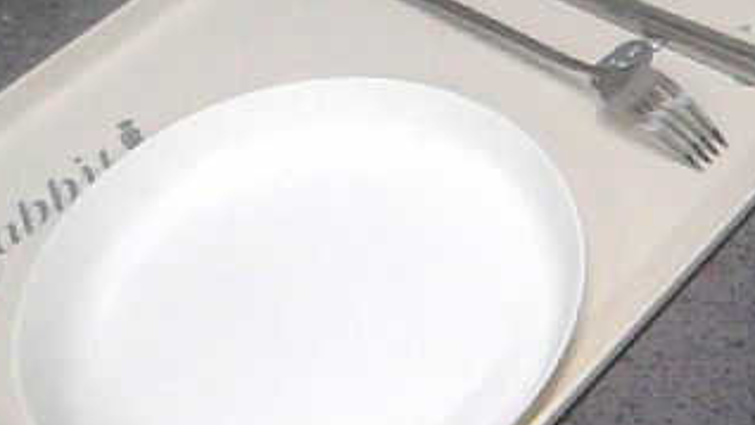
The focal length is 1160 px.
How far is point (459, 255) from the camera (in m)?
0.395
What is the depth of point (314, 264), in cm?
40.0
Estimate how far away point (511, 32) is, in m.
0.462
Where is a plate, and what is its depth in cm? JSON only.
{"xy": [309, 300], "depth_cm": 39.1}
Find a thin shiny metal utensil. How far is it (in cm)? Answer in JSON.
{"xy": [637, 93], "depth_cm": 43.6}
